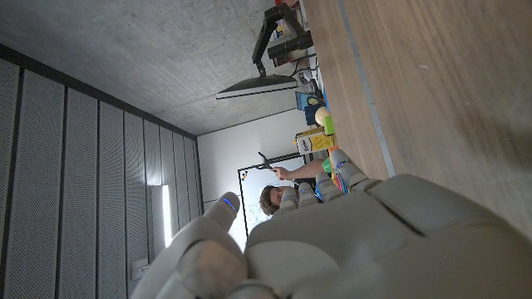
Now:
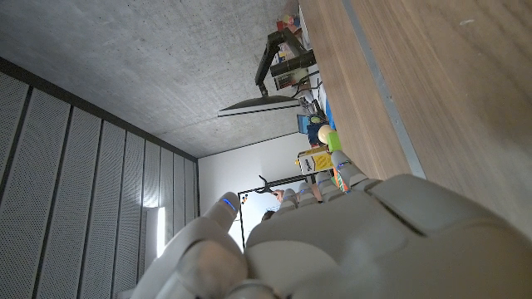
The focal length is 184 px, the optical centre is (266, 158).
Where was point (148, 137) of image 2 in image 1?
[146, 116]
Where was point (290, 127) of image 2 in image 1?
[289, 103]
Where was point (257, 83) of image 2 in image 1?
[254, 61]
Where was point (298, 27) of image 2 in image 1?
[296, 2]
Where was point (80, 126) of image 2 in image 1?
[77, 108]
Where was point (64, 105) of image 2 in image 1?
[58, 86]
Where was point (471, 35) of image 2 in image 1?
[426, 77]
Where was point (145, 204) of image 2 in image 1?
[148, 183]
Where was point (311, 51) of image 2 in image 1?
[308, 33]
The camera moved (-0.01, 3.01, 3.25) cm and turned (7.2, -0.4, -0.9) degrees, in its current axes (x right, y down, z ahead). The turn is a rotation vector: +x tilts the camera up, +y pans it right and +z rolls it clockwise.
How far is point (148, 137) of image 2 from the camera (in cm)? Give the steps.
In image 1: (146, 116)
Lens distortion: small
With the camera's turn undone = (146, 116) rotated by (-7.2, 0.4, 0.9) degrees = (151, 138)
Parallax in x = 151 - 148 = 3 px, too small to triangulate
Depth ≈ 190.9 cm
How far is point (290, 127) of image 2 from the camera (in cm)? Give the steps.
In image 1: (289, 103)
Lens distortion: small
With the camera's turn undone = (289, 103) rotated by (-7.2, 0.4, 0.9) degrees = (290, 128)
Parallax in y = 128 - 127 = 1 px, too small to triangulate
Depth ≈ 231.1 cm
